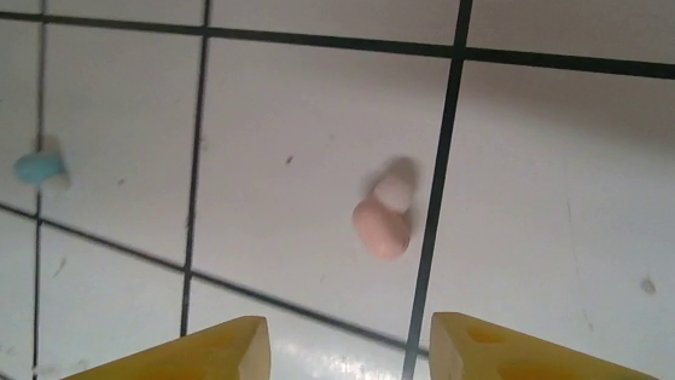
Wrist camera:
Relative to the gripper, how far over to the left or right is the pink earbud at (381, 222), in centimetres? right by 1.1 centimetres
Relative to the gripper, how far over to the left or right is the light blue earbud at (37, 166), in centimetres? left by 14.4 centimetres
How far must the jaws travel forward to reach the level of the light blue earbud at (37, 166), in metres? 0.130 metres
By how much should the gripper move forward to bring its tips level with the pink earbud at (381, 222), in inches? 2.3 inches
